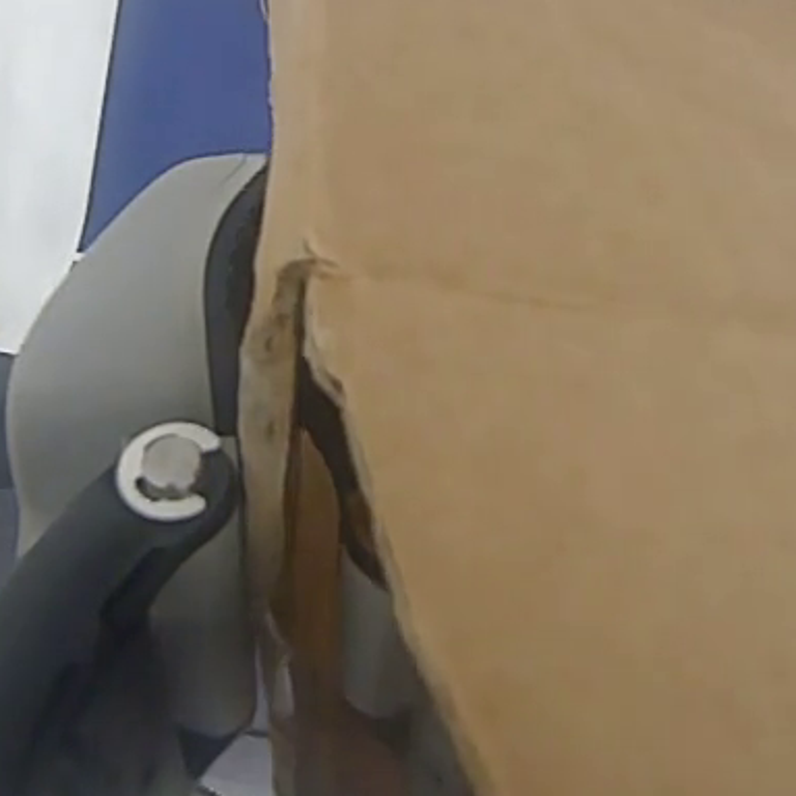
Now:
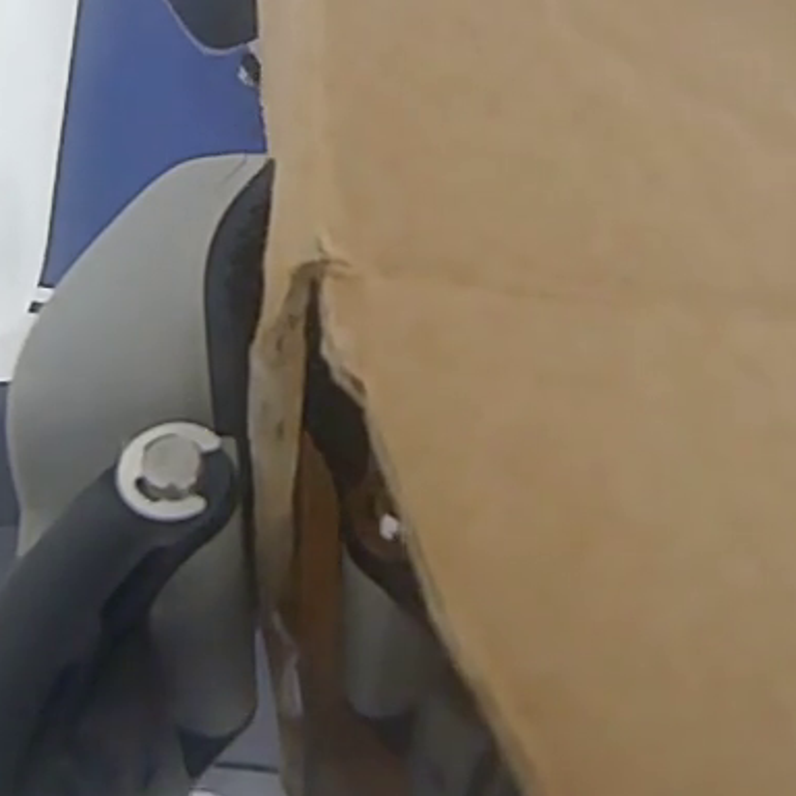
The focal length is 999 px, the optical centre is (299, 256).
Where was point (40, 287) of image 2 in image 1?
[83, 260]
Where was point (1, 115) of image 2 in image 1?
[47, 84]
